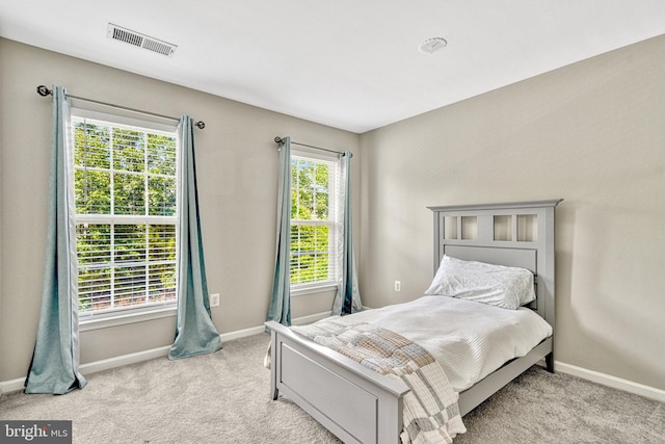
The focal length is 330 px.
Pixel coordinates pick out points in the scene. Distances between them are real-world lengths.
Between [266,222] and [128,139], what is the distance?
1.47 meters

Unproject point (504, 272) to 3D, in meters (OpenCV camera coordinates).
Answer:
(1.42, 0.42, 2.70)

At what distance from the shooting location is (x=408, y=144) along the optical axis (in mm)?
3922

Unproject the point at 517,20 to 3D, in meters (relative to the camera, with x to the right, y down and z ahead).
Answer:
(1.17, -1.27, 2.07)

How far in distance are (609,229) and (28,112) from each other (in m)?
4.32

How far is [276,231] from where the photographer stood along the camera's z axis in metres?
3.64

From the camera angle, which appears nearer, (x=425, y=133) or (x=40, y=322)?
(x=40, y=322)

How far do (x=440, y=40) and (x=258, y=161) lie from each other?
2.08 metres

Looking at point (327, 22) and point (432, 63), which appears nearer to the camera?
point (327, 22)

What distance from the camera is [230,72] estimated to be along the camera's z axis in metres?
2.78

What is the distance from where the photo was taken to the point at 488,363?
6.30 ft

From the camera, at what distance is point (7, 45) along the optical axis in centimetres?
228

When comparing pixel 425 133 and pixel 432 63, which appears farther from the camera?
pixel 425 133

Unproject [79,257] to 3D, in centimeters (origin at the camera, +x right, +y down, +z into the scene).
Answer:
(-196, 27, 254)

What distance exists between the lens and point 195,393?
2.30 m

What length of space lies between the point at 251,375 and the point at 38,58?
2836mm

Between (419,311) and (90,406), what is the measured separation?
91.2 inches

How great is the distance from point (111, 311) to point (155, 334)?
406 millimetres

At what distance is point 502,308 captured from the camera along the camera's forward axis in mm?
2549

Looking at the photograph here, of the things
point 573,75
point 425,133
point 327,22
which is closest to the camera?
point 327,22

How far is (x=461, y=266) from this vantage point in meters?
3.01

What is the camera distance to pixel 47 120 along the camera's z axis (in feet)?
7.92

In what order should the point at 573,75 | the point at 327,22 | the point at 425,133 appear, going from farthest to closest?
the point at 425,133 > the point at 573,75 > the point at 327,22
